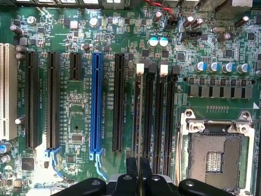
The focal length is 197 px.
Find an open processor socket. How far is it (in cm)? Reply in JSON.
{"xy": [217, 156], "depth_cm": 19.0}
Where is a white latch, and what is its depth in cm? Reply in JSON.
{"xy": [140, 69], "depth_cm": 16.9}
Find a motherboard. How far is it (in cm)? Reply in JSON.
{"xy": [77, 111], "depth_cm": 18.9}
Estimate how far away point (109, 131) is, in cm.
19.0
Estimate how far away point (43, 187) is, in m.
0.192
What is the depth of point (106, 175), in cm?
19.2
